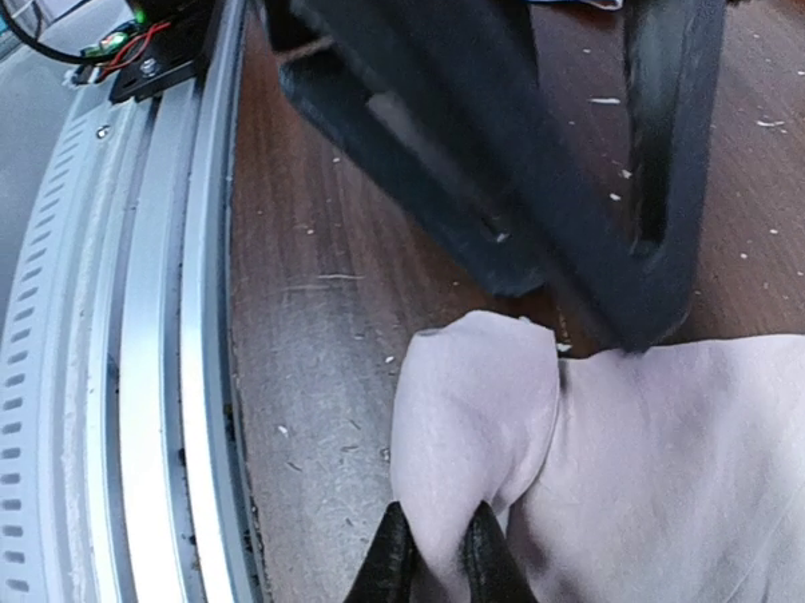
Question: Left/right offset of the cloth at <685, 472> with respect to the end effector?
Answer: 0.057 m right to line up with the cloth at <685, 472>.

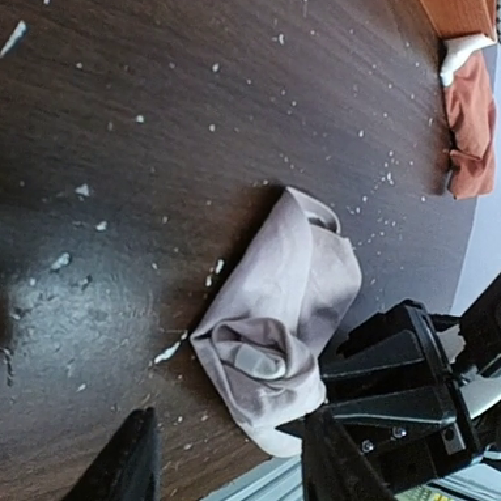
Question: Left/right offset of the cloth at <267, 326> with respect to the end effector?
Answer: 0.012 m right to line up with the cloth at <267, 326>.

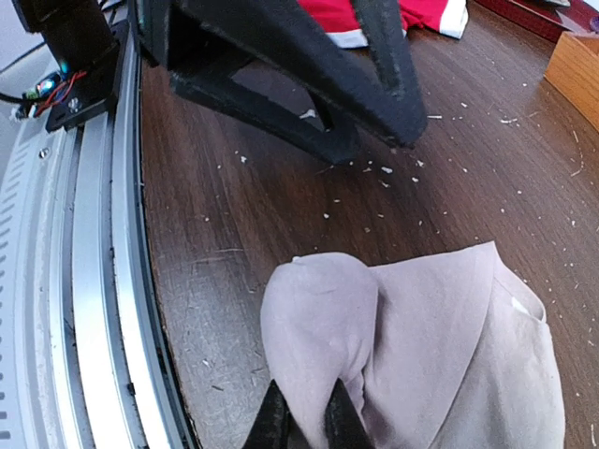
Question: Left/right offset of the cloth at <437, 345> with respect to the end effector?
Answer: 0.046 m right to line up with the cloth at <437, 345>.

